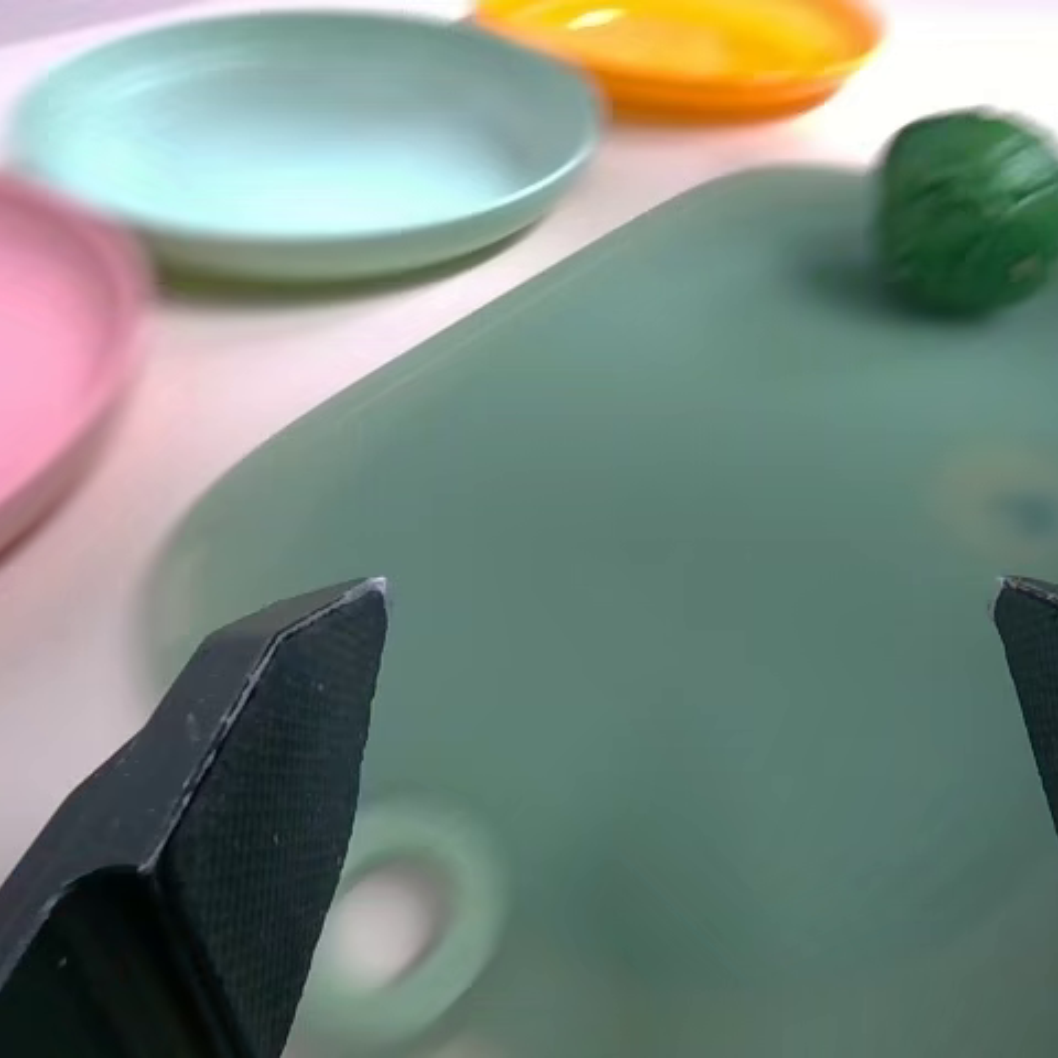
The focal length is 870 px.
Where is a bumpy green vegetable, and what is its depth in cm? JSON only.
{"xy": [977, 208], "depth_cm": 23.3}
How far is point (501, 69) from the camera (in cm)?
36.0
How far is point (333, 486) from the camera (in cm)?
20.0
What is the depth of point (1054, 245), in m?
0.243
